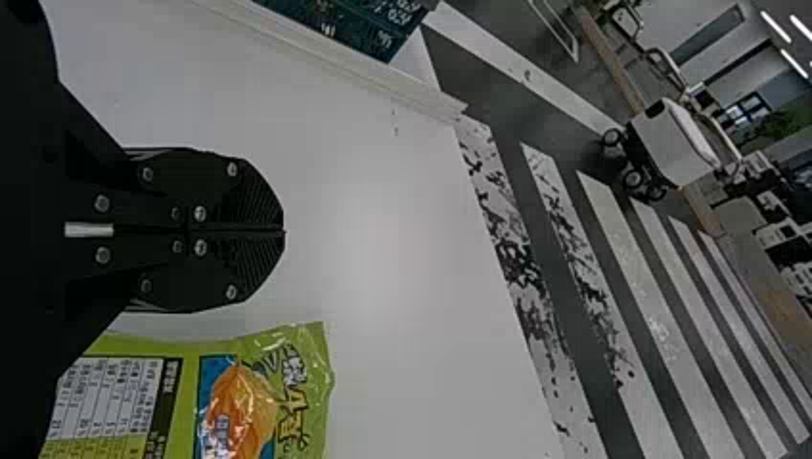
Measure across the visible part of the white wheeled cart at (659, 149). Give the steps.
Real span ≈ 76.3 cm
Edge pixels: (641, 114), (678, 186)
Span in pixels = √((678 - 641)² + (186 - 114)²) = 81 px
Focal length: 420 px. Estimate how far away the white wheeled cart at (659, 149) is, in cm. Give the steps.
Depth = focal length × real span / span in pixels = 420 × 76.3 / 81 = 395.6 cm
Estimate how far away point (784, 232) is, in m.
6.931
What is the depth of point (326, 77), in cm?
56.6
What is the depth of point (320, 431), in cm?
28.4
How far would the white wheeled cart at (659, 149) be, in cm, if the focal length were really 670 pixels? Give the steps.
Depth = focal length × real span / span in pixels = 670 × 76.3 / 81 = 631.1 cm
